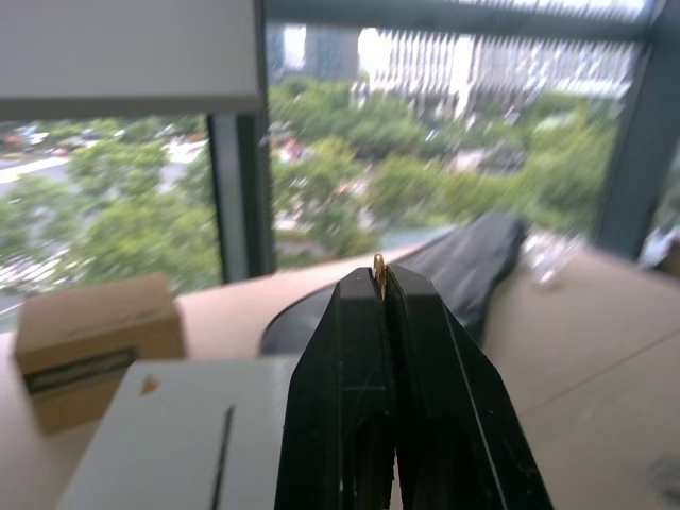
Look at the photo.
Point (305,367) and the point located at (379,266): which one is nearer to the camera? point (305,367)
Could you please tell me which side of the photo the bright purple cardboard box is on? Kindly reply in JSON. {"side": "left", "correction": "The cardboard box is brown, not bright purple."}
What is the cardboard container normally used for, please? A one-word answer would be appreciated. Packaging
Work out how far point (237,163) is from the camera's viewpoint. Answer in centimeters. 84.8
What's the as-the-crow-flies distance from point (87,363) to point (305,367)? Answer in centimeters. 35.6
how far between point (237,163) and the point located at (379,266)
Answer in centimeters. 79.9
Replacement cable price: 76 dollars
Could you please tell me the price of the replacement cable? 76 dollars
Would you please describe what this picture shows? A black gripper holds a small gold-coloured item in front of a blurry indoor scene with a box, a pale flat surface and large windows looking out on trees and buildings.
